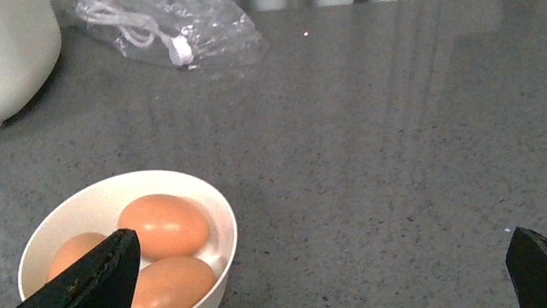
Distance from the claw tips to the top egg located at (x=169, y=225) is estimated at 7.5 inches.
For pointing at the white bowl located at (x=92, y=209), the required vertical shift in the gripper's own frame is down.
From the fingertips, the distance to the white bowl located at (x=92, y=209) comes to 8.9 inches.
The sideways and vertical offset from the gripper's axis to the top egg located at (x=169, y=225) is 2.9 inches to the left and 4.4 inches down.
